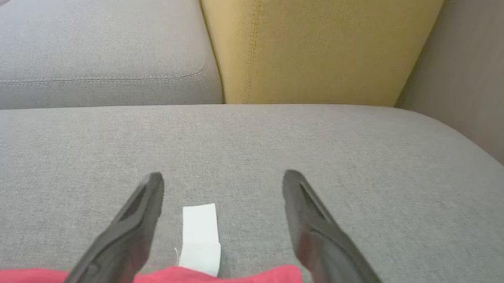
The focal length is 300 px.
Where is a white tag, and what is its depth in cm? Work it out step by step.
Location: (200, 253)
Opposite edges: (183, 237), (218, 240)
Apparent size = √((218 − 183)² + (240 − 237)²) = 35 px
Physical size ≈ 2.5 cm
Distance = focal length × physical size / apparent size = 300 × 2.5 / 35 = 21.4 cm
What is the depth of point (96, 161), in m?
0.269
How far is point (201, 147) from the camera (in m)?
0.294
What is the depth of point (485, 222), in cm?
24.4
